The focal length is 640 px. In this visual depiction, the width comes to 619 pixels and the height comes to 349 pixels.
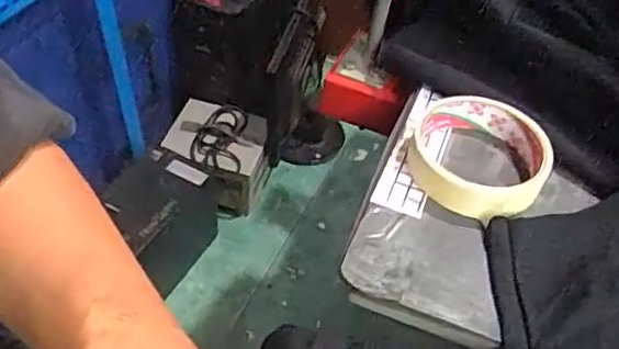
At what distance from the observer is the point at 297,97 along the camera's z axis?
156.8cm

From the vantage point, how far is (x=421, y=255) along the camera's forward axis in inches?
14.70

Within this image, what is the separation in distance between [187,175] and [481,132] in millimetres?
911

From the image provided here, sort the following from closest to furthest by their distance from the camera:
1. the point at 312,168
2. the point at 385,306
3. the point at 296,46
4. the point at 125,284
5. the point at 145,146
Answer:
the point at 125,284
the point at 385,306
the point at 145,146
the point at 296,46
the point at 312,168

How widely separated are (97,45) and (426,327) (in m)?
0.969

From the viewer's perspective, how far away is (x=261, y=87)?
5.003ft

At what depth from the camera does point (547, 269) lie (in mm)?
358

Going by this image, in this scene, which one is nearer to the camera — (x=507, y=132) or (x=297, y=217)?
(x=507, y=132)

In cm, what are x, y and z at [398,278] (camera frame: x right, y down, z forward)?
(5.0, 5.8, 36.0)

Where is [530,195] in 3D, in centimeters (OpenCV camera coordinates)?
(13.5, 1.3, 39.1)

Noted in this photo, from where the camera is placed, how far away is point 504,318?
0.346 m

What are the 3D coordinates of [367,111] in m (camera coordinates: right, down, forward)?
(0.046, -0.050, 0.511)

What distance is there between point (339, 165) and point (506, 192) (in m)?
1.268

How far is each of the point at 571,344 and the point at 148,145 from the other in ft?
3.692

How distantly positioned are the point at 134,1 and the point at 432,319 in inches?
49.39

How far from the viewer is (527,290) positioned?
0.352m

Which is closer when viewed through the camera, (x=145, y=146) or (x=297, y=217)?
(x=145, y=146)

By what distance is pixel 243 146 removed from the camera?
1.436 m

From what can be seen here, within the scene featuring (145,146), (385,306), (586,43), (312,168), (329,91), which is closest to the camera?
(385,306)

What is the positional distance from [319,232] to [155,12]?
0.623 metres

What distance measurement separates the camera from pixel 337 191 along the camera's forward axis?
5.216ft

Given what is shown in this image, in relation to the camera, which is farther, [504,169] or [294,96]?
[294,96]

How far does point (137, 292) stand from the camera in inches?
11.11
